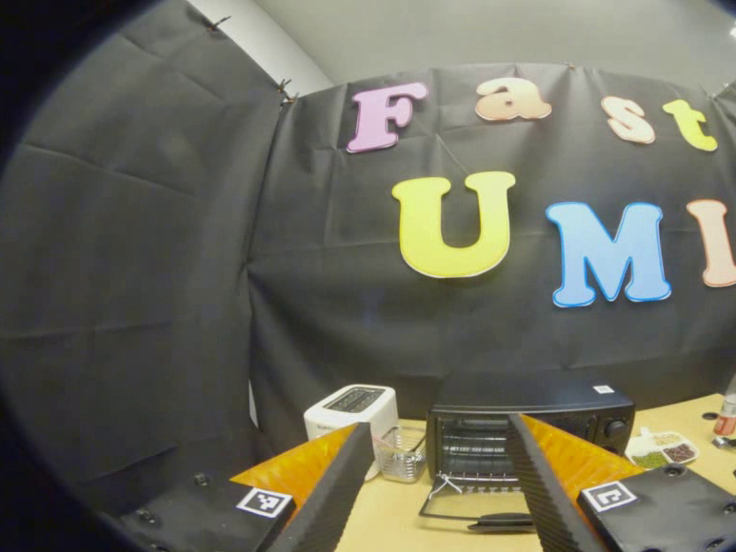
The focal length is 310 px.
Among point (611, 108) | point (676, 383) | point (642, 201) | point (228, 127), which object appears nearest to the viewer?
point (676, 383)

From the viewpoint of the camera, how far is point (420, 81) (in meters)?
1.053

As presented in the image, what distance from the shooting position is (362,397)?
0.598 meters

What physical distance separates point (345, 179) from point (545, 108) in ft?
2.552

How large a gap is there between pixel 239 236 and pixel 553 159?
3.429 ft

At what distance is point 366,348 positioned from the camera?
843 mm

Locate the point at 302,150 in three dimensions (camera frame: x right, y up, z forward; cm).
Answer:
(-28.7, 56.8, 112.6)

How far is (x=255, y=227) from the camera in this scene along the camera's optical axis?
1.049 metres

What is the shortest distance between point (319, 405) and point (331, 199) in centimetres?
73.3

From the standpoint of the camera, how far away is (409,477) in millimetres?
461

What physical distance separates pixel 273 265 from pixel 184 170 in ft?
1.585

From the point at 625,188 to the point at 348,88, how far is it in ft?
4.170

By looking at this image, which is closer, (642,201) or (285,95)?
(642,201)

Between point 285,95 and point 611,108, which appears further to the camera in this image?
point 285,95

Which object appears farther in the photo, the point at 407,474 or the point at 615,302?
the point at 615,302

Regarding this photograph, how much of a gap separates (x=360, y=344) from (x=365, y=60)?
308.5 cm

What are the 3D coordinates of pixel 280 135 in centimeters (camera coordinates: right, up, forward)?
(-42.0, 70.0, 119.3)

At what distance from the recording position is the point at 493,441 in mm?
508

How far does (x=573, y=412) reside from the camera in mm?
344

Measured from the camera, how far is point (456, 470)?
1.453ft

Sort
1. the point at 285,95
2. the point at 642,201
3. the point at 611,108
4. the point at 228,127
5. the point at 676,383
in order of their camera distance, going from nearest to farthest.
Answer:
1. the point at 676,383
2. the point at 642,201
3. the point at 611,108
4. the point at 228,127
5. the point at 285,95

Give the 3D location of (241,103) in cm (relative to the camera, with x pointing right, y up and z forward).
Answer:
(-61.5, 86.1, 107.4)

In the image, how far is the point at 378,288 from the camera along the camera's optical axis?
2.766 ft
